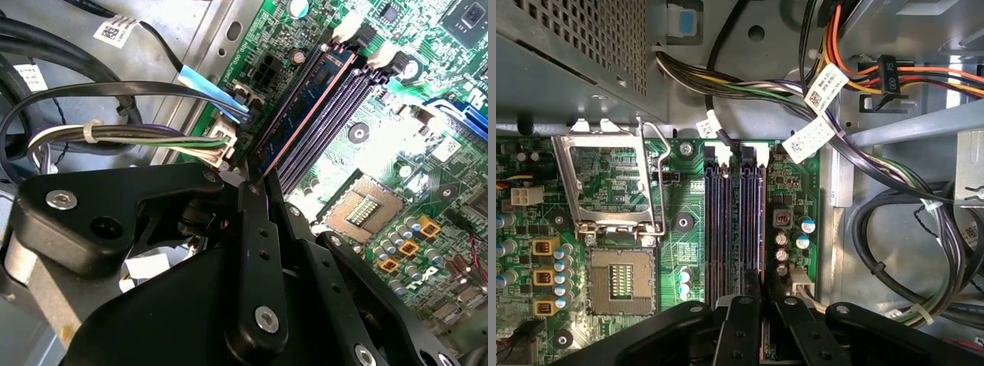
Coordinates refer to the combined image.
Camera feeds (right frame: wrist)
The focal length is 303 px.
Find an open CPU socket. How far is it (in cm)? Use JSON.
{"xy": [619, 283], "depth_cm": 18.3}
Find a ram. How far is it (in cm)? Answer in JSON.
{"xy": [763, 229], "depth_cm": 16.6}
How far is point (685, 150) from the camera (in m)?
0.176
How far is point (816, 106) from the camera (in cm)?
14.2
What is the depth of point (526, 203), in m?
0.169
